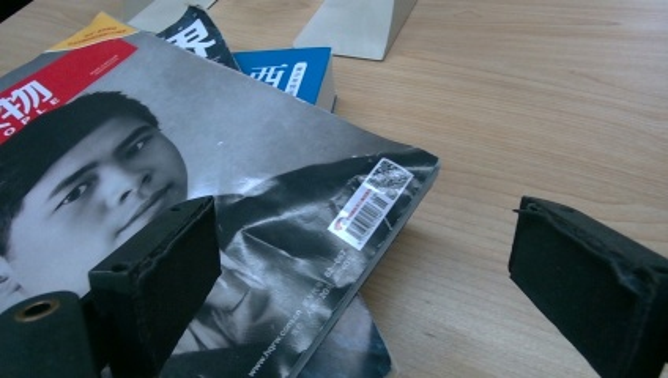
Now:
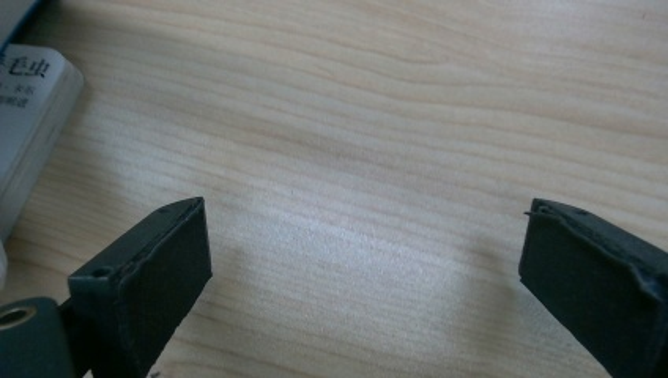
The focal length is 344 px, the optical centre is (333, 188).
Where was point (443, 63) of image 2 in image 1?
[631, 204]
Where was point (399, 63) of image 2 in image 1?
[591, 203]
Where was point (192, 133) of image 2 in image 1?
[437, 257]
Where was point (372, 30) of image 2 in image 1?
[561, 176]
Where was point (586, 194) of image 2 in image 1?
out of view
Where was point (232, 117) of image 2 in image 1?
[465, 246]
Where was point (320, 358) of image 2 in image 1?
out of view
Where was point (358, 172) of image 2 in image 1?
hidden
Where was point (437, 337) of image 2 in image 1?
out of view
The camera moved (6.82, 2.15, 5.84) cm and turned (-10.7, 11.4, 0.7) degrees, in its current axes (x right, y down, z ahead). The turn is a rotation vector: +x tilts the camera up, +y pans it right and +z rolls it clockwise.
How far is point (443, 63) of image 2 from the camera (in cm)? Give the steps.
Same point in image 1: (631, 204)
Lens distortion: small
Without the rotation = (631, 204) rotated by (10.7, -11.4, -0.7) degrees = (529, 139)
Parallax in x = 529 - 443 = 86 px
Pixels from centre = 529 - 333 = 196 px
Depth = (focal length × move right - pixels from centre × move ahead) / parallax = (344 × 6.82 - 196 × 5.84) / 86 = (2346.08 - 1144.64) / 86 = 1201.44 / 86 = 14.0 cm
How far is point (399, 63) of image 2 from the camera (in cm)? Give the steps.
Same point in image 1: (591, 203)
Lens distortion: small
Without the rotation = (591, 203) rotated by (10.7, -11.4, -0.7) degrees = (498, 138)
Parallax in x = 498 - 399 = 99 px
Pixels from centre = 498 - 333 = 165 px
Depth = (focal length × move right - pixels from centre × move ahead) / parallax = (344 × 6.82 - 165 × 5.84) / 99 = (2346.08 - 963.6) / 99 = 1382.48 / 99 = 14.0 cm
